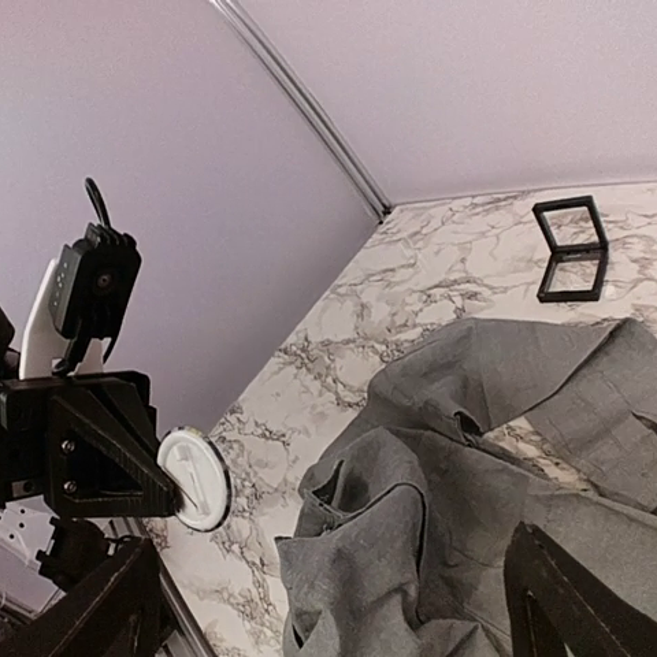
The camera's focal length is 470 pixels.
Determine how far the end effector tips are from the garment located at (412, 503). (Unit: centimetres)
I estimate 20.1 centimeters.
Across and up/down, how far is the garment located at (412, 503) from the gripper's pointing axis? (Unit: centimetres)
Go 5.5 centimeters to the right and 13.4 centimeters down.
